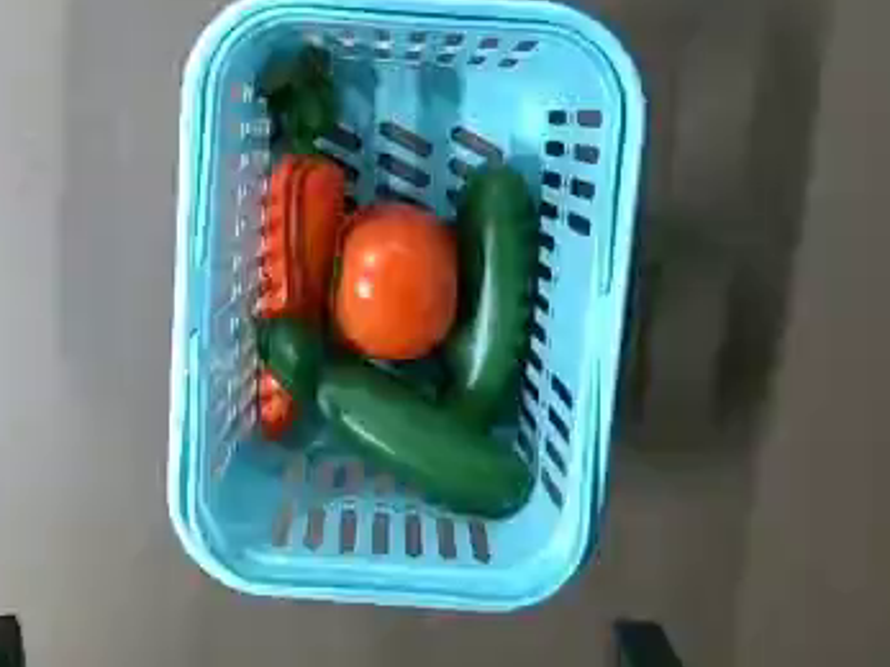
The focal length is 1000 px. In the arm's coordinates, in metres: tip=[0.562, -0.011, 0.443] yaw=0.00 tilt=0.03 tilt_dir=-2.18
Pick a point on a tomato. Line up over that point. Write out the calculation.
Tomato: pixel (398, 286)
Going straight down, the gripper lands at: (376, 288)
Error right in the image ≈ 0.011 m
Error up in the image ≈ 0.001 m
Image right, in the arm's axes = (cos(yaw), sin(yaw)) = (cos(0.00), sin(0.00)) = (1.000, 0.000)
Image up, in the arm's axes = (-sin(yaw), cos(yaw)) = (0.000, 1.000)
Move = error right × image right + error up × image up = 0.011 × (1.000, 0.000) + 0.001 × (0.000, 1.000) = (0.011, 0.001) m
Target = tip + move = (0.562, -0.011) + (0.011, 0.001) = (0.573, -0.010) m
Length of the move = √(0.011² + 0.001²) = 0.011 m
Lined up already (within 0.02 m)? 0.011 < 0.02, so yes
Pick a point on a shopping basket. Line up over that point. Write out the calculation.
Shopping basket: pixel (593, 306)
Going straight down, the gripper lands at: (376, 288)
Error right in the image ≈ 0.098 m
Error up in the image ≈ 0.001 m
Image right, in the arm's axes = (cos(yaw), sin(yaw)) = (cos(0.00), sin(0.00)) = (1.000, 0.000)
Image up, in the arm's axes = (-sin(yaw), cos(yaw)) = (0.000, 1.000)
Move = error right × image right + error up × image up = 0.098 × (1.000, 0.000) + 0.001 × (0.000, 1.000) = (0.098, 0.001) m
Target = tip + move = (0.562, -0.011) + (0.098, 0.001) = (0.660, -0.010) m
Length of the move = √(0.098² + 0.001²) = 0.098 m
Lined up already (within 0.02 m)? 0.098 ≥ 0.02, so no
